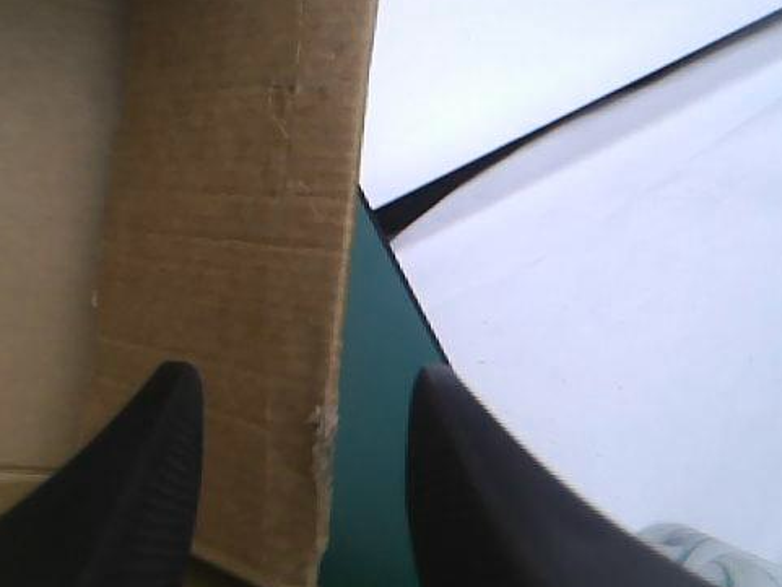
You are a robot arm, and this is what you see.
Looking at this frame, how far are the fingertips from the box @ column 73, row 82?
Answer: 19.7 cm
